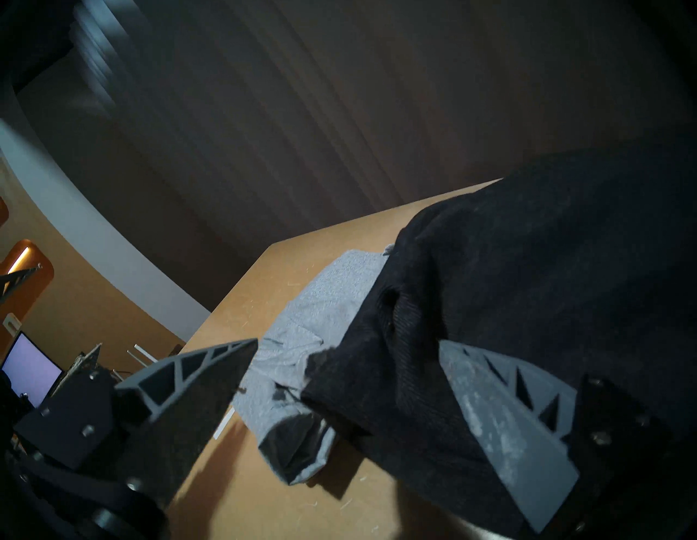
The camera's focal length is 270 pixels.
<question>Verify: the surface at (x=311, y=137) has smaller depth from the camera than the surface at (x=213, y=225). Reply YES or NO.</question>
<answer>YES</answer>
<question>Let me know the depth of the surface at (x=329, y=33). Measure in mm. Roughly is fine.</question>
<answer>689 millimeters</answer>
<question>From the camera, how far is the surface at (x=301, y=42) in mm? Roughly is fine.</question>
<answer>742 millimeters</answer>
